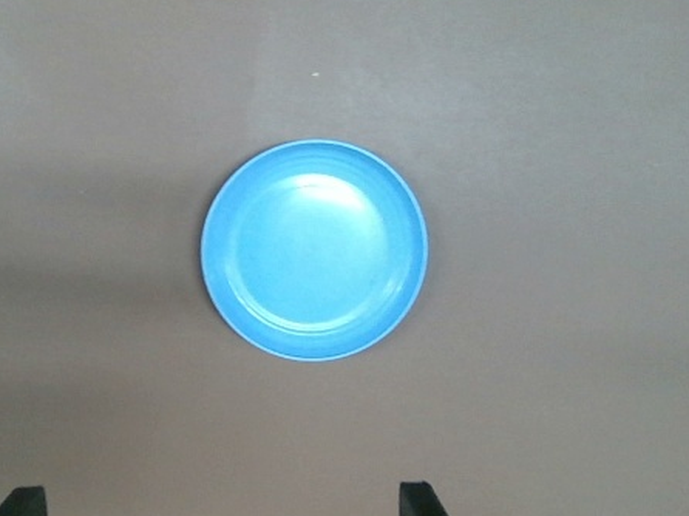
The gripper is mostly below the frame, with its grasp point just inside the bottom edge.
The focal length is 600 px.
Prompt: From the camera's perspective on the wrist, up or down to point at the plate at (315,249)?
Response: Up

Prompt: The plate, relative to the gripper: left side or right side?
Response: Right

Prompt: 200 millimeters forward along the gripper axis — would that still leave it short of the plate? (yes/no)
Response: Yes

